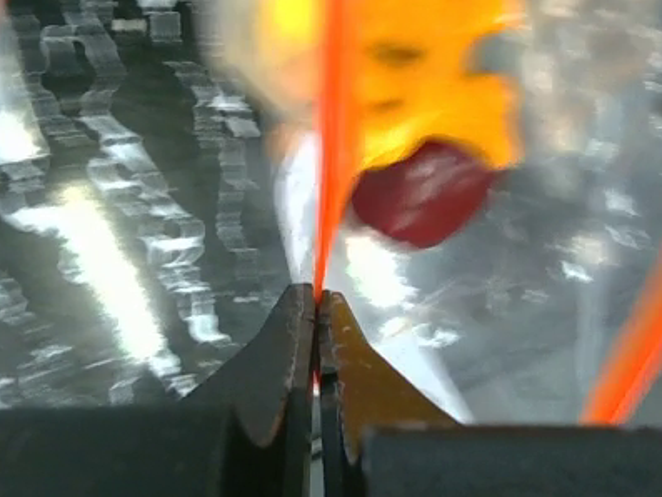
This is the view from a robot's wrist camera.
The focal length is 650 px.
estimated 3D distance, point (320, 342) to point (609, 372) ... 41.5 centimetres
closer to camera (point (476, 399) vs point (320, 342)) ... point (320, 342)
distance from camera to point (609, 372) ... 46.8 centimetres
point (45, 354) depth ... 39.4 centimetres
